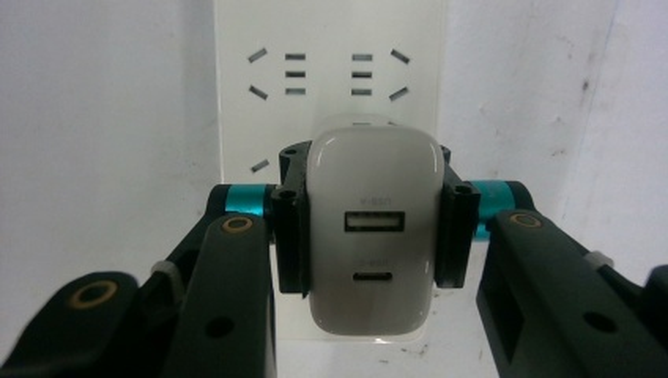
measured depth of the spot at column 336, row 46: 128mm.
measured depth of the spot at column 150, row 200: 170mm.
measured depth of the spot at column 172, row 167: 167mm.
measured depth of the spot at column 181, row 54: 158mm.
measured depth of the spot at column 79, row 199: 170mm.
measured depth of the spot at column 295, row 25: 127mm.
